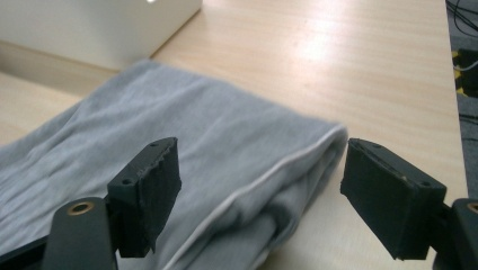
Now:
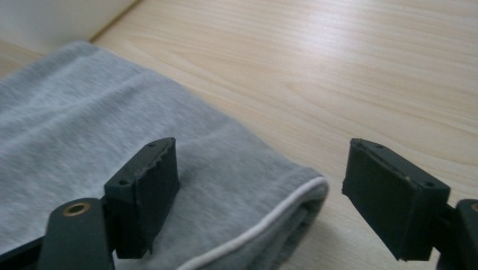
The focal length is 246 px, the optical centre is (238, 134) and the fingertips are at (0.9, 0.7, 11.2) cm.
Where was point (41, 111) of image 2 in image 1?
[130, 108]
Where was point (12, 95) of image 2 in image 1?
[106, 97]
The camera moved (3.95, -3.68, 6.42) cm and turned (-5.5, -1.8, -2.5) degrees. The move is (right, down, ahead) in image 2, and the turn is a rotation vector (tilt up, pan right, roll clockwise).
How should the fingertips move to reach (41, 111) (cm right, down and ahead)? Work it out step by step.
Match in image 1: (130, 108)
Lens distortion: small
With the camera's turn undone = (130, 108) rotated by (5.5, 1.8, 2.5) degrees = (139, 80)
Parallax in x = 139 - 41 = 98 px
Pixels from centre = 139 - 238 = -99 px
Depth = (focal length * move right - pixels from centre * move ahead) / parallax = (246 * 3.95 - (-99) * 6.42) / 98 = (971.7 - (-635.58)) / 98 = 1607.28 / 98 = 16.4 cm
Right of the camera ~ -13.3 cm
Down from the camera ~ -1.5 cm
From the fingertips = (right, down, depth) - fingertips = (-13.3, -1.5, 16.4) - (0.9, 0.7, 11.2) = (-14.2, -2.2, 5.2) cm
Would the fingertips close on that exact spot? no
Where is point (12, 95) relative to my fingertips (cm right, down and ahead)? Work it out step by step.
Match in image 1: (106, 97)
Lens distortion: small
With the camera's turn undone = (106, 97) rotated by (5.5, 1.8, 2.5) degrees = (115, 68)
Parallax in x = 115 - 12 = 103 px
Pixels from centre = 115 - 238 = -123 px
Depth = (focal length * move right - pixels from centre * move ahead) / parallax = (246 * 3.95 - (-123) * 6.42) / 103 = (971.7 - (-789.66)) / 103 = 1761.36 / 103 = 17.1 cm
Right of the camera = (x - centre x) * depth / focal length = (12 - 238) * 17.1 / 246 = -15.7 cm
Down from the camera = (y - centre y) * depth / focal length = (95 - 134) * 17.1 / 246 = -2.7 cm
From the fingertips = (right, down, depth) - fingertips = (-15.7, -2.7, 17.1) - (0.9, 0.7, 11.2) = (-16.6, -3.4, 5.9) cm
Would the fingertips close on that exact spot? no
